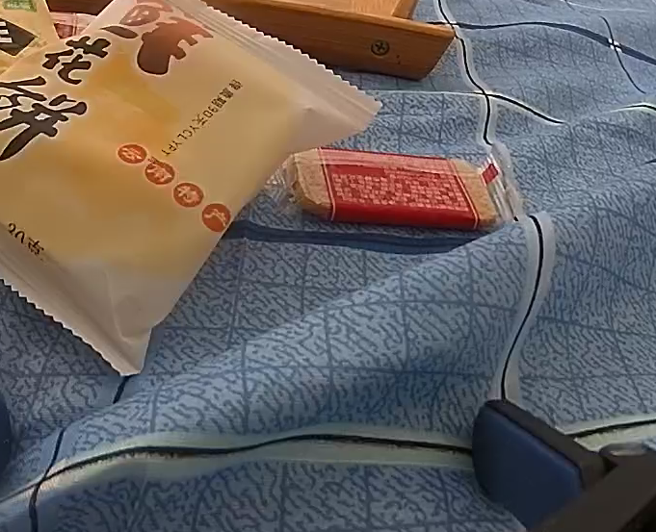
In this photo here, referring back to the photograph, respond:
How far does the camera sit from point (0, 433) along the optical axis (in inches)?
4.50

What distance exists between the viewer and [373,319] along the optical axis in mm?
145

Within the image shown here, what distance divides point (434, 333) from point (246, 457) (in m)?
0.05

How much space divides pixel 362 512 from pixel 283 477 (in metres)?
0.02

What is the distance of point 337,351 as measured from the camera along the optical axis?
0.14m

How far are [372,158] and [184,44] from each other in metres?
0.07

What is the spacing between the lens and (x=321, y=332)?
0.463 feet

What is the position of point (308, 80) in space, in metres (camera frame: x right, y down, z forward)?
(-0.005, -0.052, 0.198)

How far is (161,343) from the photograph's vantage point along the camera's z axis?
160 millimetres

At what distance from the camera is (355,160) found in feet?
0.74

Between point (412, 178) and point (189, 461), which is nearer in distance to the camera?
point (189, 461)

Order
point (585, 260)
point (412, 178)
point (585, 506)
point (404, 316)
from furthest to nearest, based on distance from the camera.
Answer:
point (412, 178), point (585, 260), point (404, 316), point (585, 506)

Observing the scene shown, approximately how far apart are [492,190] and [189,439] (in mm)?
147

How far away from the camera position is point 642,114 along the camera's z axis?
29.9 cm

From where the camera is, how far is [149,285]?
0.514 feet

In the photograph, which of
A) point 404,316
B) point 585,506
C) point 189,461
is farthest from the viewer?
point 404,316

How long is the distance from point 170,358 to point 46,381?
0.03m

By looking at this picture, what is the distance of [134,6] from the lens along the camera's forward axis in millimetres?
202

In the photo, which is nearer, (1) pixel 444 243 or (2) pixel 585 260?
(2) pixel 585 260

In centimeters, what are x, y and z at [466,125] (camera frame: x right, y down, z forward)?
(5.4, -5.4, 27.2)

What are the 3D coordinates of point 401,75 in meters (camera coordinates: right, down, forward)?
(0.033, -0.083, 0.306)

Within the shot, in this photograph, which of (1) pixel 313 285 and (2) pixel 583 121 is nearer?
(1) pixel 313 285

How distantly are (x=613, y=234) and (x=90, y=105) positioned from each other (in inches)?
5.67
